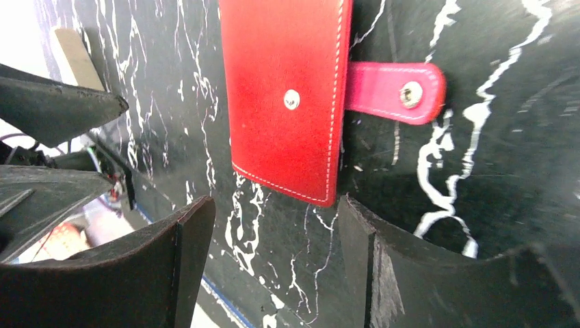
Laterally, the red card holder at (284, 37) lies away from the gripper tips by 0.006 metres right.
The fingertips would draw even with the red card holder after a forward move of 0.046 metres.
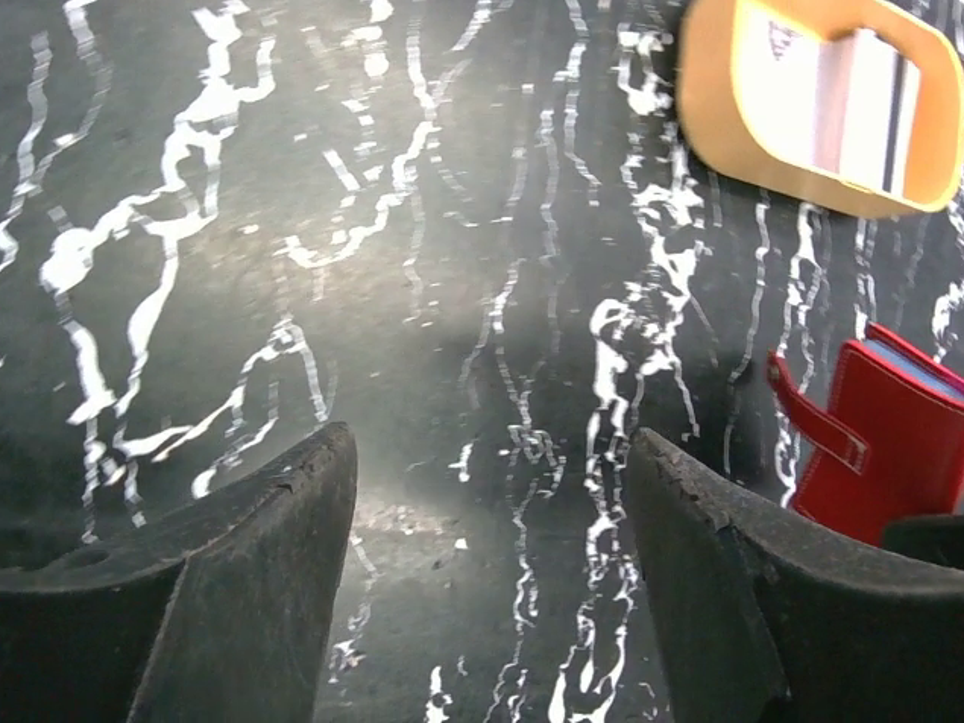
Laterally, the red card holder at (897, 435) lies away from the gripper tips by 0.169 metres right.
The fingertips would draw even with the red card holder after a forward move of 0.069 metres.
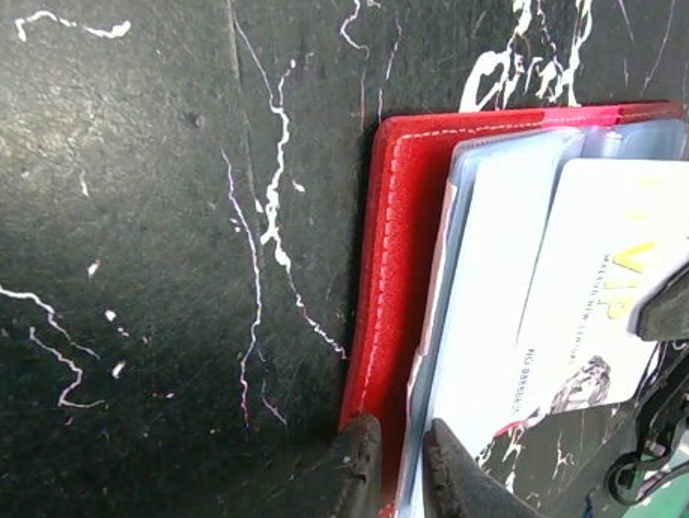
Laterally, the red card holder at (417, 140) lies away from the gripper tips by 0.004 metres right.
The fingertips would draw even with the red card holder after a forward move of 0.026 metres.
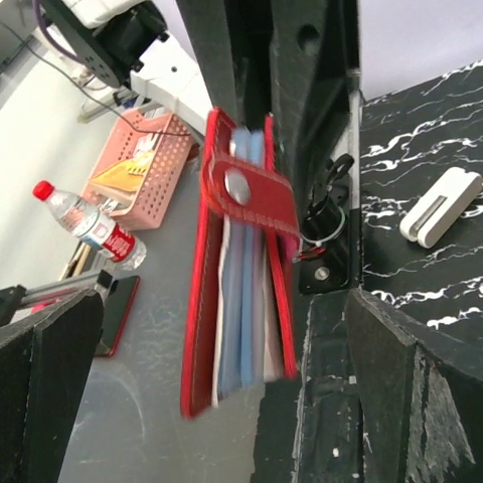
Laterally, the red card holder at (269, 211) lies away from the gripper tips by 0.016 metres right.
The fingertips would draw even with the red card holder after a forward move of 0.012 metres.
